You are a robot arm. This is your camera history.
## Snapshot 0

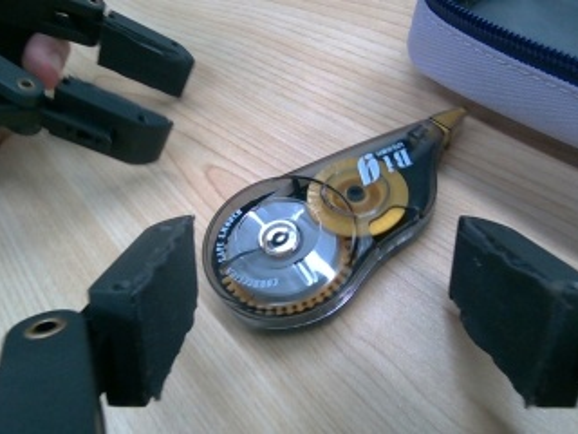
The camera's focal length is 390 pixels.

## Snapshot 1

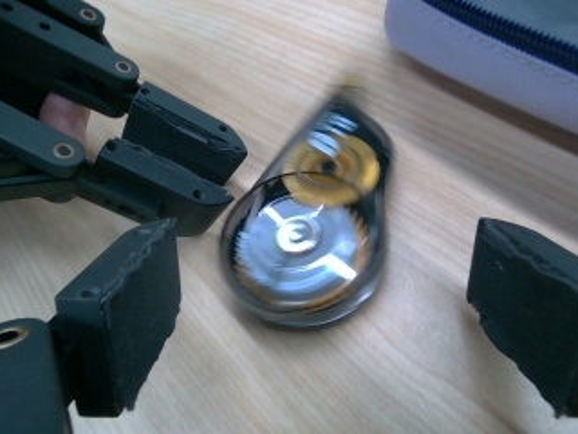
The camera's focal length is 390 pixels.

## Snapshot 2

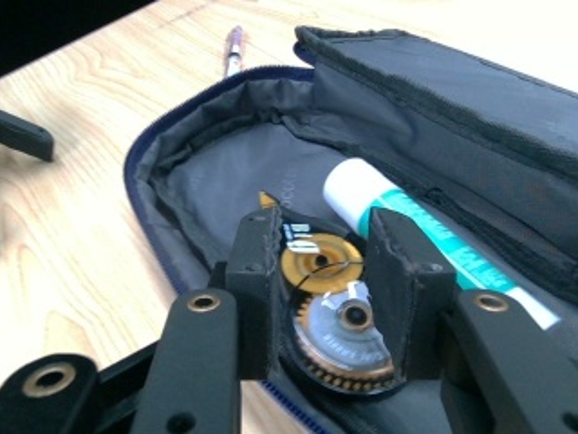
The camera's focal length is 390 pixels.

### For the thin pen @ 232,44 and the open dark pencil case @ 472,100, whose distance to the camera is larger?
the thin pen

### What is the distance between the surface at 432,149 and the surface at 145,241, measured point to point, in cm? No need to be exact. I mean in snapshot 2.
15 cm

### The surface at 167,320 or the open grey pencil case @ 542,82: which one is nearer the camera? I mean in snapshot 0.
the surface at 167,320

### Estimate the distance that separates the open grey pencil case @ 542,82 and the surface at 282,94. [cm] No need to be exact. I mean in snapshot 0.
11 cm

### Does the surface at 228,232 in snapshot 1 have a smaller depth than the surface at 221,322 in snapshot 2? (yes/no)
no

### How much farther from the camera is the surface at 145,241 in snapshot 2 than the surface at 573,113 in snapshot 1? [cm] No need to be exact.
11 cm

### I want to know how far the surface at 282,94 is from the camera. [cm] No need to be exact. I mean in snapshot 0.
18 cm

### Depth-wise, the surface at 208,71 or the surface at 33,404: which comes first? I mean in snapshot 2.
the surface at 33,404

